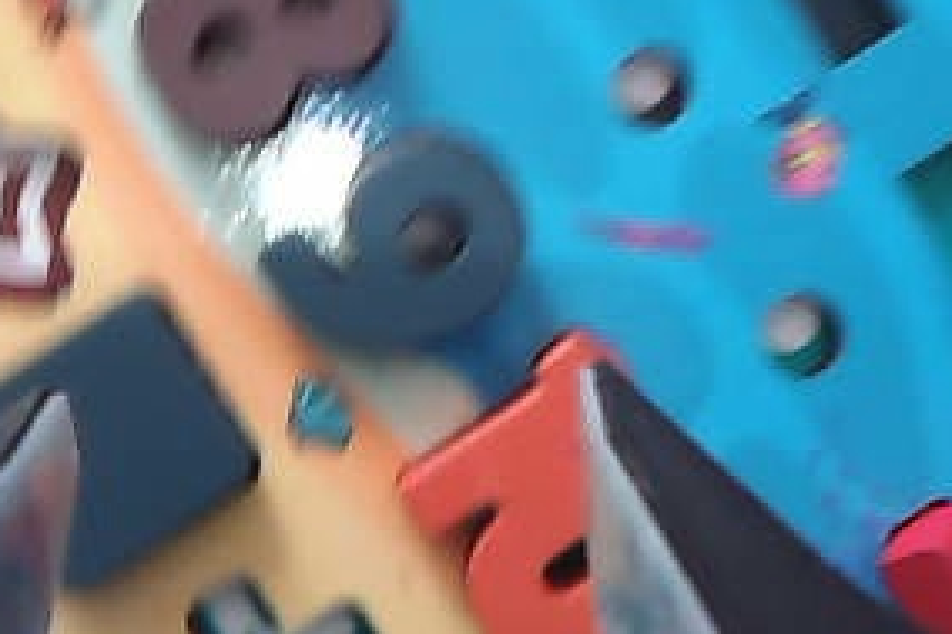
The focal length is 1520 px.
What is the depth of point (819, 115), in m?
0.222
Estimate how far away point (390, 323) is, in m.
0.216
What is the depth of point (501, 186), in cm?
21.7
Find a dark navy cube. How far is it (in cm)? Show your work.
Pixel: (139, 431)
Edge pixels: (53, 348), (176, 536)
Size in the image = sqrt((176 - 53)^2 + (536 - 348)^2) = 225 px
Physical size: about 3.1 cm
Depth = focal length * physical size / size in the image = 1520 * 3.1 / 225 = 20.9 cm
